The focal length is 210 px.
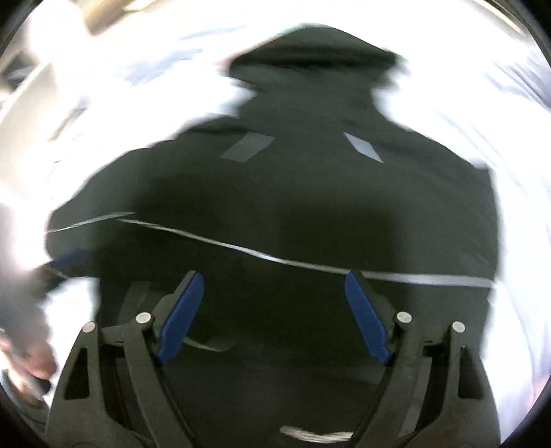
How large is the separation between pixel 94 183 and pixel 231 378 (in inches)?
15.46

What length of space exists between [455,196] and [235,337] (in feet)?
0.877

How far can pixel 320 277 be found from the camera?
0.568 ft

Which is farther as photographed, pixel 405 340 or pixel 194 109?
pixel 194 109

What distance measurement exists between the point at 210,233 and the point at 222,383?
0.483ft

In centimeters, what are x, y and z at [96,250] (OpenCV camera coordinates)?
(-25.4, 3.8, 22.6)

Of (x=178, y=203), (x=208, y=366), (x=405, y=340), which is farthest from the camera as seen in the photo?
(x=178, y=203)

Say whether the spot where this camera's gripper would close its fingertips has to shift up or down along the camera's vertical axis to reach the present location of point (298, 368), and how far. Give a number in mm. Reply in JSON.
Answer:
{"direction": "down", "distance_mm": 81}

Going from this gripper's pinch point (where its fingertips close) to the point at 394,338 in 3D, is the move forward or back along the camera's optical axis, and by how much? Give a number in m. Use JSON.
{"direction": "back", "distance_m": 0.063}

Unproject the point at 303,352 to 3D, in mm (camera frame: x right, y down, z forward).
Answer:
(23, 104, 151)

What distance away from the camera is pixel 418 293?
146mm

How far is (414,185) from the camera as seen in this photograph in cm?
18.2

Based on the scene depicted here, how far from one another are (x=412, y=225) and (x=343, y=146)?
11.1cm

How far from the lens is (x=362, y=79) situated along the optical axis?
24.8 centimetres

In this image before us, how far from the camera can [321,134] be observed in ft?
0.747

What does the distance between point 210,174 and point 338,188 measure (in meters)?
0.146

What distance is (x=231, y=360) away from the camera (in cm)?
15.7

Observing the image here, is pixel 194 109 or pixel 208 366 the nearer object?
pixel 208 366

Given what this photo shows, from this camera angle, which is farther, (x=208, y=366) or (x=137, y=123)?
(x=137, y=123)

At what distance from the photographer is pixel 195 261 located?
7.91 inches

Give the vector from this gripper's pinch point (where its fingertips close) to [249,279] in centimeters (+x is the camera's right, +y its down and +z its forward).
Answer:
(-2.3, 1.3, 5.6)

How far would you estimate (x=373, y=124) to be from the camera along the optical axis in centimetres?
22.2

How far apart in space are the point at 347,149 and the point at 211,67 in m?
0.379

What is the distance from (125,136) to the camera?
1.131 ft

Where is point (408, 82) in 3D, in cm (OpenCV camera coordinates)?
(22.5, -23.6, 24.6)

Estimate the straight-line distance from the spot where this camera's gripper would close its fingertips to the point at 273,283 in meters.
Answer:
0.052

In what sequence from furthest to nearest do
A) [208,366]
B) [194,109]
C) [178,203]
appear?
1. [194,109]
2. [178,203]
3. [208,366]
